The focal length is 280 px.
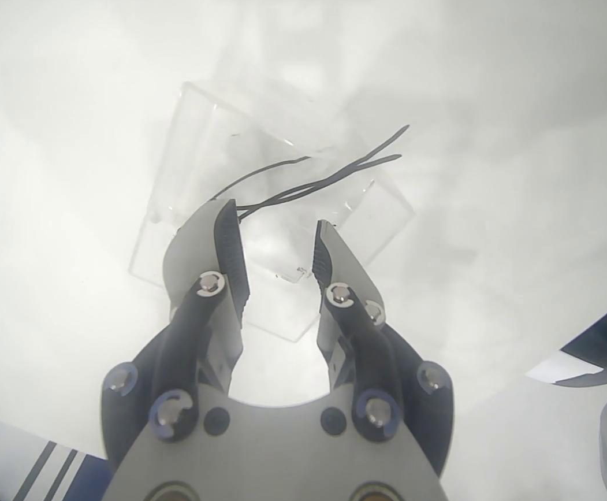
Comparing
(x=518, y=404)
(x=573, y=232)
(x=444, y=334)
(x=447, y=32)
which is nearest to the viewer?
(x=447, y=32)

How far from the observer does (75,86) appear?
0.116 meters

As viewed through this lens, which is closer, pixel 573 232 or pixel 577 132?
pixel 577 132

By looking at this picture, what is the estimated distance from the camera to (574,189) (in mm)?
143

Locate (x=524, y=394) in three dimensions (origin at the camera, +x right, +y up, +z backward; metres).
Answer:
(1.091, -0.715, -1.418)

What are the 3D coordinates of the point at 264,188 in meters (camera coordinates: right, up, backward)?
(-0.021, 0.034, -0.146)

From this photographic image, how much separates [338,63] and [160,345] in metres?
0.126

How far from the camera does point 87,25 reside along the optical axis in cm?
10.2

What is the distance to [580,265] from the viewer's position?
0.563 feet

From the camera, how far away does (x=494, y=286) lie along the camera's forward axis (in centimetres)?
18.2

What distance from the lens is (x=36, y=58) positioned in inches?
4.26

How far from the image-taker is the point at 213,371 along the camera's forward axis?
0.076 m

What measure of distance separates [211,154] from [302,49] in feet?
0.211

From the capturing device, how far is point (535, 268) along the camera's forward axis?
173 millimetres

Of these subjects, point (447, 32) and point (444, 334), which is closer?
point (447, 32)

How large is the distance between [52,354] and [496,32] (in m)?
0.407

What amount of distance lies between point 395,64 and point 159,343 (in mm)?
137

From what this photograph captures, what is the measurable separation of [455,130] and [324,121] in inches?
2.41

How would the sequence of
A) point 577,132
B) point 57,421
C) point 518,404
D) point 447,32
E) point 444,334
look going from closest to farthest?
1. point 447,32
2. point 577,132
3. point 444,334
4. point 57,421
5. point 518,404

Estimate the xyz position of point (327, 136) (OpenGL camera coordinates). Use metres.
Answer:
(0.012, 0.055, -0.129)

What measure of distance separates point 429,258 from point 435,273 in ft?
0.043

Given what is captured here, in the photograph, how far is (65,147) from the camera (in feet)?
0.437

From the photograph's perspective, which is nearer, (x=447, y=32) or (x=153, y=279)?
(x=447, y=32)
